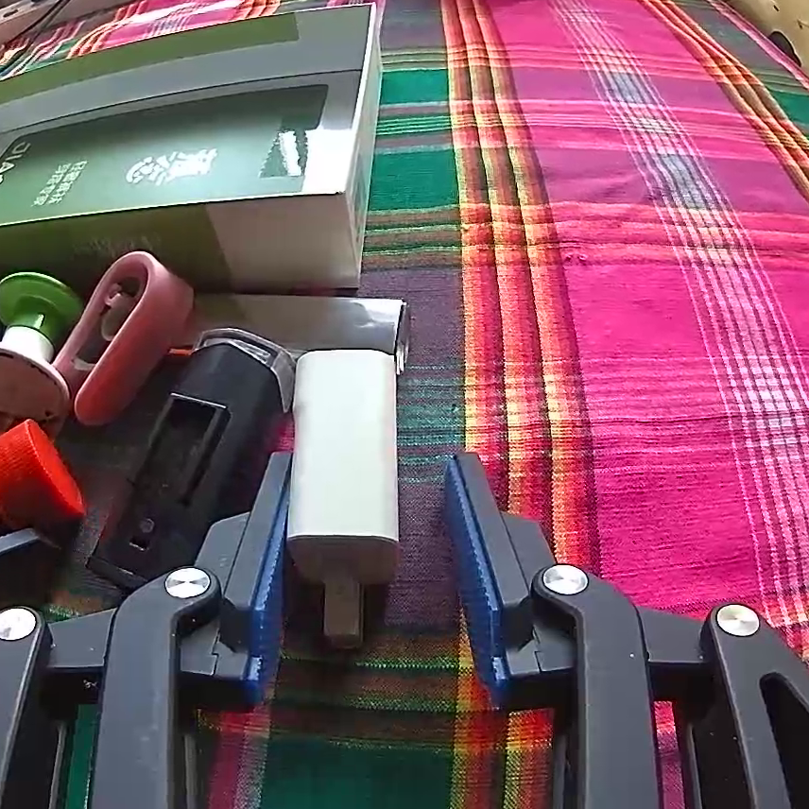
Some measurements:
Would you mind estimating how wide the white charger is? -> 19 millimeters.
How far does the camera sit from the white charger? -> 99 millimeters.
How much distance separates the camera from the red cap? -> 114 millimeters.
